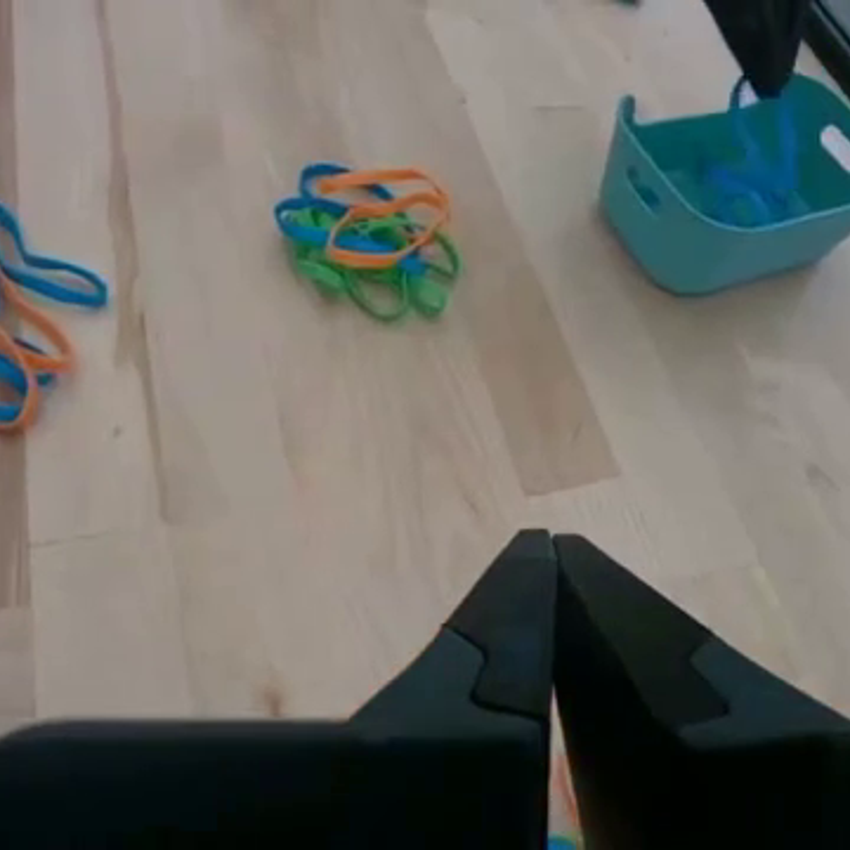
How far left or right should I steer the arm to line up with the teal basket @ (704, 256) in mm? Use signs: + is right.
95
From where this photo was taken, how far away is the teal basket @ (704, 256) in mm?
372
